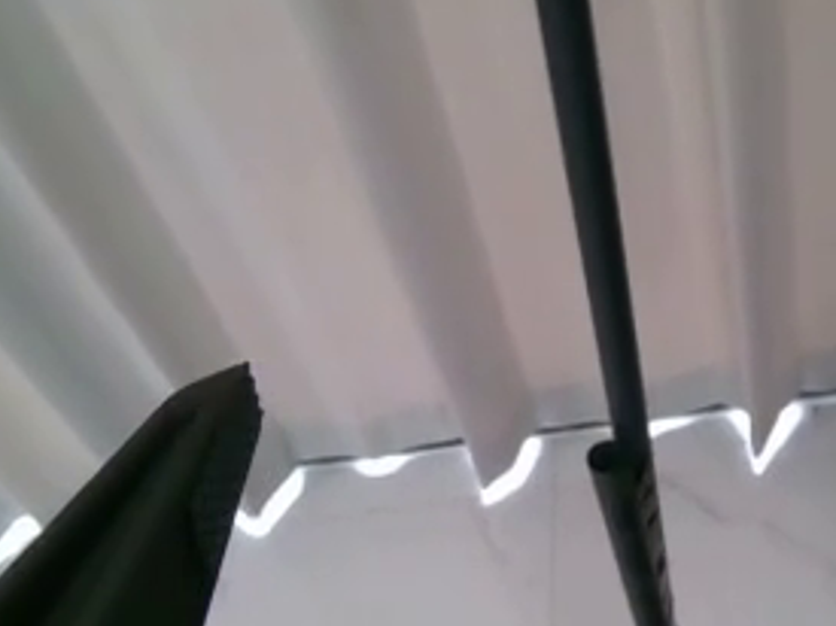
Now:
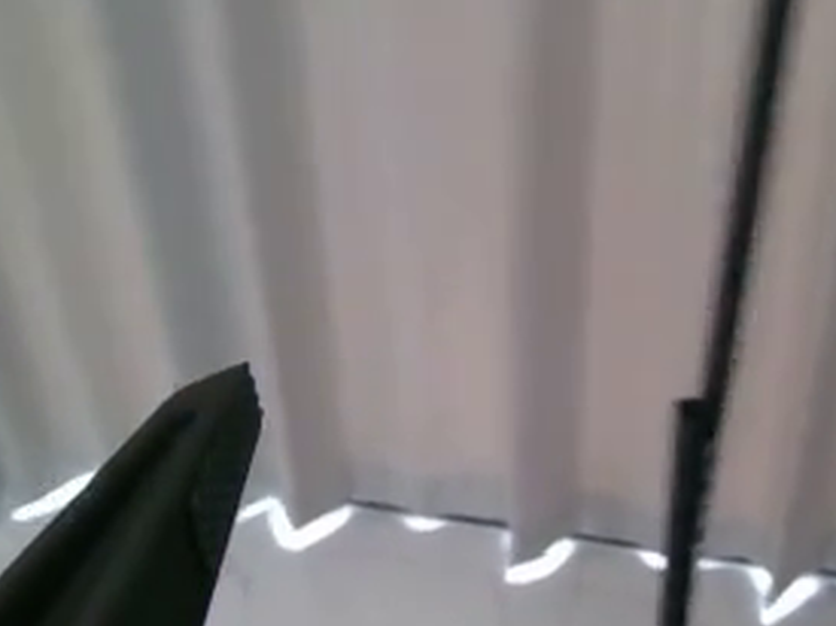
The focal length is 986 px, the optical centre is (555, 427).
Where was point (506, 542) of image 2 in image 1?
[469, 462]
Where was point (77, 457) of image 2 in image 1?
[0, 517]
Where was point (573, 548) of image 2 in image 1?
[541, 446]
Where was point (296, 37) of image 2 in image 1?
[29, 4]
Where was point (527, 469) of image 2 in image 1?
[465, 388]
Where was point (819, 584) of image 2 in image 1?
[803, 410]
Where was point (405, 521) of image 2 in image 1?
[361, 468]
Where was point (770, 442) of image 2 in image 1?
[713, 285]
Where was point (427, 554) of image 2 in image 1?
[393, 497]
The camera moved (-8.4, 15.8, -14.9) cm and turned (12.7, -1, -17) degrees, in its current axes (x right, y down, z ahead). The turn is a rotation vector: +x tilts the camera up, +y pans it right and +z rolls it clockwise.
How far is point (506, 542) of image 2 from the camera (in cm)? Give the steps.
Same point in image 1: (469, 462)
Lens distortion: small
Without the rotation = (469, 462) rotated by (-12.7, 1, 17) degrees = (444, 657)
Disparity in y = 657 - 542 = 115 px
Pixels from centre = 657 - 427 = 230 px
Depth = (focal length * move down - pixels from centre * move ahead) / disparity = (986 * 15.8 - 230 * (-14.9)) / 115 = (15578.8 - (-3427)) / 115 = 19005.8 / 115 = 165.3 cm
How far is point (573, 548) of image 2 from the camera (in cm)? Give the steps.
Same point in image 1: (541, 446)
Lens distortion: small
Without the rotation = (541, 446) rotated by (-12.7, 1, 17) degrees = (520, 663)
Disparity in y = 663 - 548 = 115 px
Pixels from centre = 663 - 427 = 236 px
Depth = (focal length * move down - pixels from centre * move ahead) / disparity = (986 * 15.8 - 236 * (-14.9)) / 115 = (15578.8 - (-3516.4)) / 115 = 19095.2 / 115 = 166.0 cm
